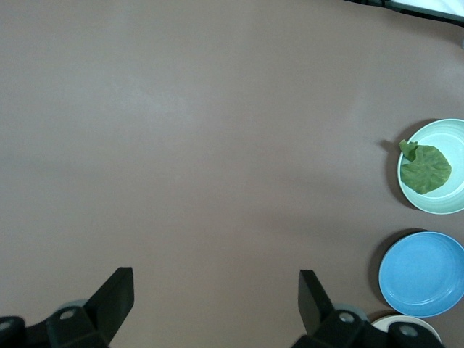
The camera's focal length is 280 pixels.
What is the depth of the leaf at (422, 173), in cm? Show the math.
Real span ≈ 9.3 cm
Edge pixels: (411, 188), (440, 152)
Apparent span = sqrt((440 - 411)^2 + (188 - 152)^2) = 46 px
Distance from the camera = focal length * real span / apparent span = 280 * 9.3 / 46 = 56.6 cm
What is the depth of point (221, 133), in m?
0.592
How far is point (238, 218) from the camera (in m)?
0.616
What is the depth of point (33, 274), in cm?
63.3
